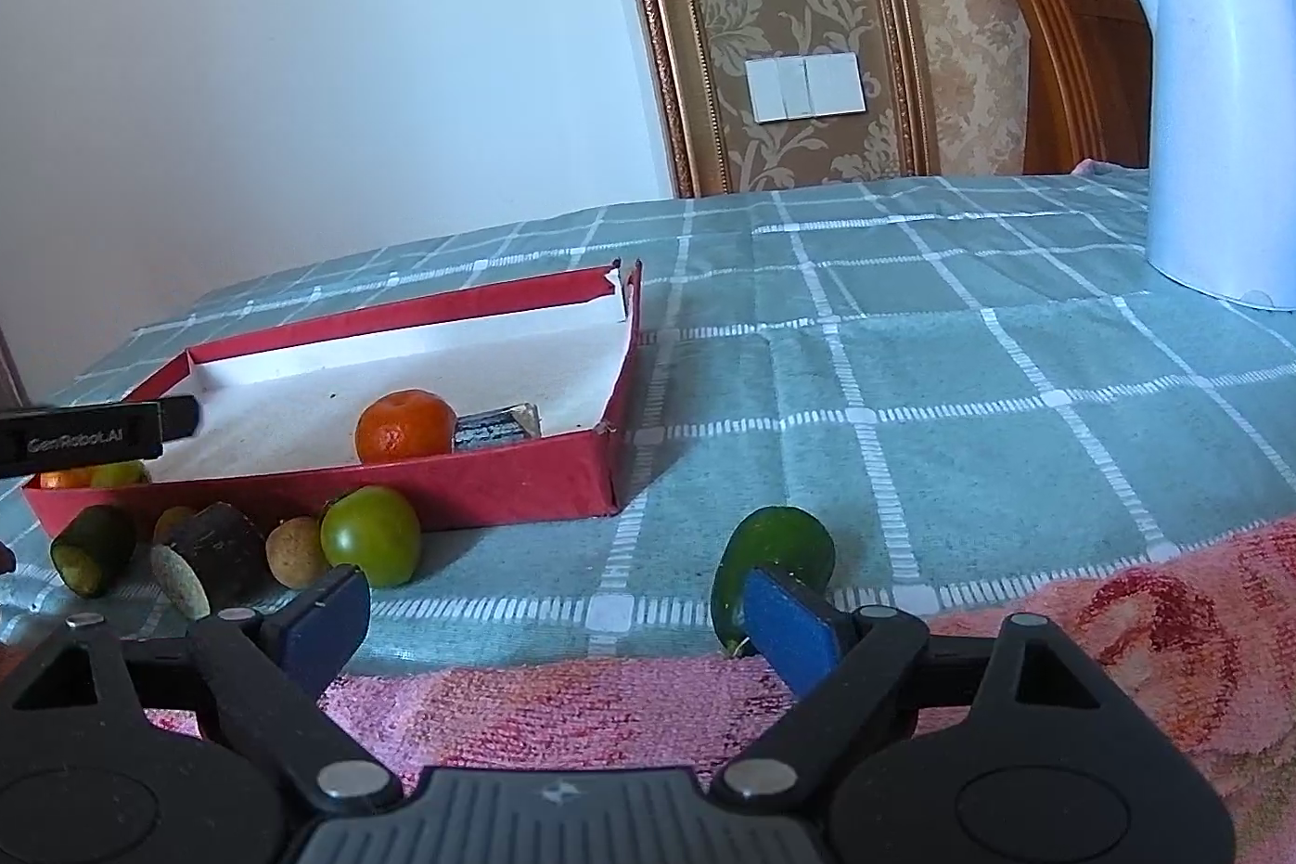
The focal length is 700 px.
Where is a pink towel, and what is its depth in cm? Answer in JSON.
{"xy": [660, 714], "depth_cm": 14.6}
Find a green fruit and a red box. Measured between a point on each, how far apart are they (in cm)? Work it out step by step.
Green fruit: pixel (371, 529), depth: about 21.8 cm
Red box: pixel (562, 324), depth: about 39.9 cm
Difference across the image: about 10.8 cm
Depth difference = 39.9 - 21.8 = 18.1 cm
Straight-line distance = sqrt(difference across the image^2 + depth difference^2) = sqrt(10.8^2 + 18.1^2) = 21.1 cm
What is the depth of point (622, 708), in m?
0.150
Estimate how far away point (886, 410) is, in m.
0.260
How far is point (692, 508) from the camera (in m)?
0.234
